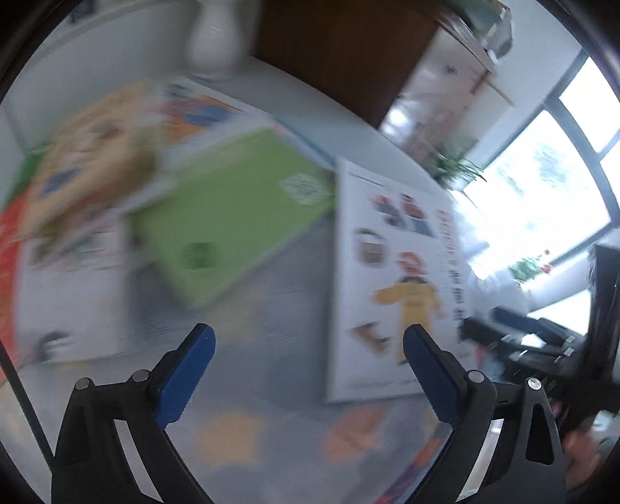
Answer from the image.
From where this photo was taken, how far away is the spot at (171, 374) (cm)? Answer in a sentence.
The distance from the camera to the spot at (171, 374) is 6.4 cm.

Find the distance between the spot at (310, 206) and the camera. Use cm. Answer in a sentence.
The spot at (310, 206) lies at roughly 21.1 cm from the camera.

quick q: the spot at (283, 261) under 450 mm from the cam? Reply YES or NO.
YES

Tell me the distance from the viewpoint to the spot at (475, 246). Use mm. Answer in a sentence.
Along the camera's viewing axis, the spot at (475, 246) is 292 mm out.

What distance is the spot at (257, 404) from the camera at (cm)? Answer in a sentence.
The estimated depth of the spot at (257, 404) from the camera is 14.9 cm.

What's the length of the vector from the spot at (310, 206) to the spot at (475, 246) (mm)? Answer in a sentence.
Between the spot at (310, 206) and the spot at (475, 246), the distance is 261 mm.

